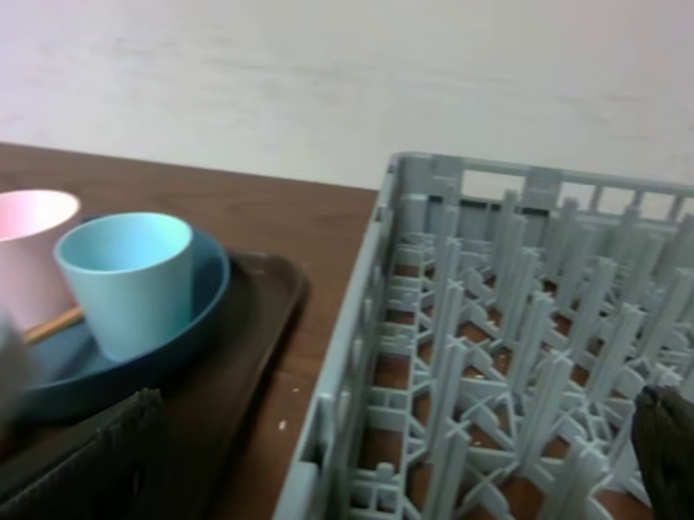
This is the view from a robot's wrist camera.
### gripper stays still: does the chopstick at (71, 317) need to go right to line up with it? Yes or no?
Yes.

### In the camera image, which side of the pink cup at (10, 243) is the gripper on: left or right?
right

### Would the fingertips end up short of the chopstick at (71, 317) if the gripper moved forward exactly 90 mm? Yes or no?
Yes.

